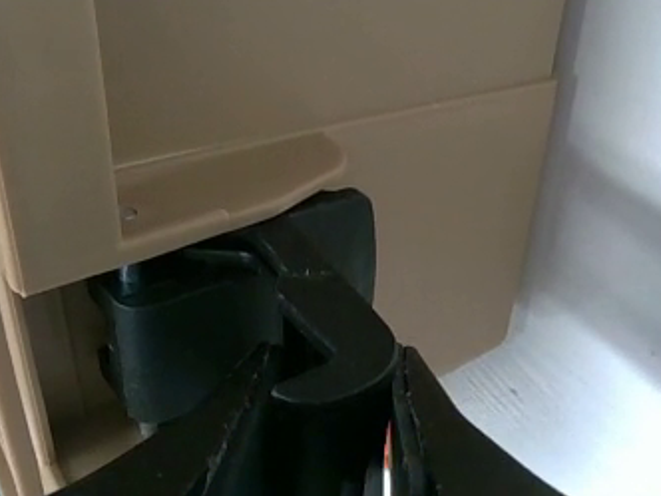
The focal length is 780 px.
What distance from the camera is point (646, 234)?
0.742 feet

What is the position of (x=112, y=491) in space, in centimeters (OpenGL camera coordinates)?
(-2.2, -2.4, -7.8)

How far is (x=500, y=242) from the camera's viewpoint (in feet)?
0.86

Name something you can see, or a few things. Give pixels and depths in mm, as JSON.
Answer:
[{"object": "black latch", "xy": [315, 283], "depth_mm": 145}]

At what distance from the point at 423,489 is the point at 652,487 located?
0.664 feet

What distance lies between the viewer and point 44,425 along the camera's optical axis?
165 millimetres

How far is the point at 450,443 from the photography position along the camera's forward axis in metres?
0.09

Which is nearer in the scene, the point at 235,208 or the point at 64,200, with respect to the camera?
the point at 64,200

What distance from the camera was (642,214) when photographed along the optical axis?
0.738 ft

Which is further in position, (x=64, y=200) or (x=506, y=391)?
(x=506, y=391)

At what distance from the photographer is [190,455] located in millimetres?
91

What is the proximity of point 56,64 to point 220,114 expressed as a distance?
0.04 metres

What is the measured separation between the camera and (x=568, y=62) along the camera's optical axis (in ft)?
0.77

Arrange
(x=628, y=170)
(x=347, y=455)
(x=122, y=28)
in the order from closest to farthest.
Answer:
(x=347, y=455) → (x=122, y=28) → (x=628, y=170)

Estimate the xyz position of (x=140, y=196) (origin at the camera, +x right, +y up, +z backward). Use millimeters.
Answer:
(-37, 10, -154)

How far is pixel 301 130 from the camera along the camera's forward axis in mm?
182

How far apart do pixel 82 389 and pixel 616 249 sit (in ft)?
0.52

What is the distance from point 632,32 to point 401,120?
71mm
